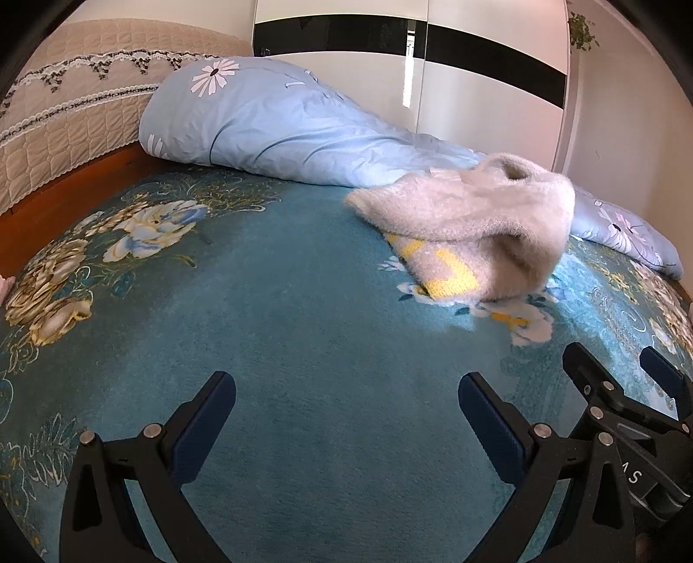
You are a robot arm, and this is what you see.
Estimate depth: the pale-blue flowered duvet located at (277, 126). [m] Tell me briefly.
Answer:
0.451 m.
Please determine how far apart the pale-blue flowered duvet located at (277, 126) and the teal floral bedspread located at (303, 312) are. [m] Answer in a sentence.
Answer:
My estimate is 0.450 m.
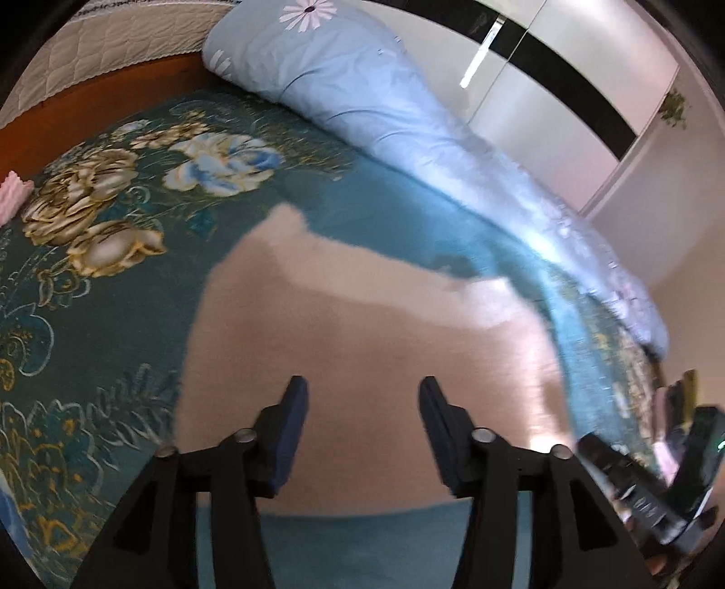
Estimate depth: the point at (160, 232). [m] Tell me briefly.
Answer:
0.227 m.
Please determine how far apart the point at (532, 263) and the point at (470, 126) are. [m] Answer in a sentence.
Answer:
My estimate is 1.286 m.
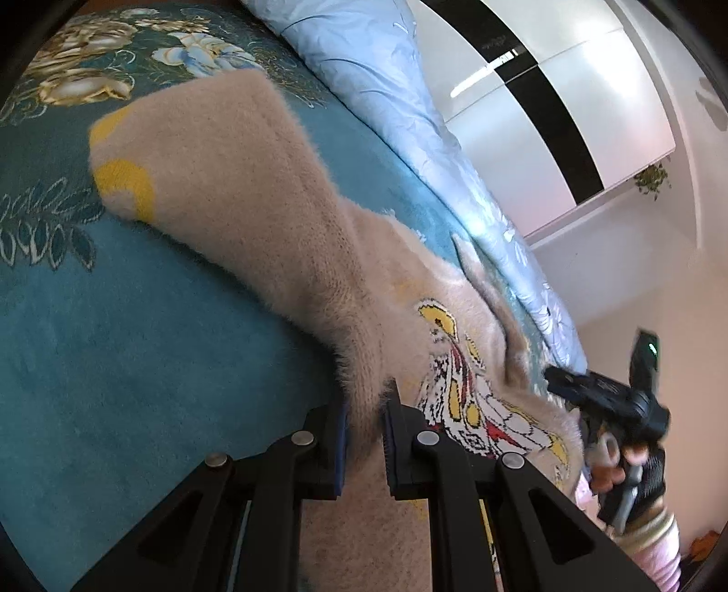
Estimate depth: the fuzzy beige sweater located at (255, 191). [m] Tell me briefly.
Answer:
0.121 m.
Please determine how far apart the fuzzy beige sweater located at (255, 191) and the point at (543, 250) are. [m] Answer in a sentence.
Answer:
My estimate is 3.745 m.
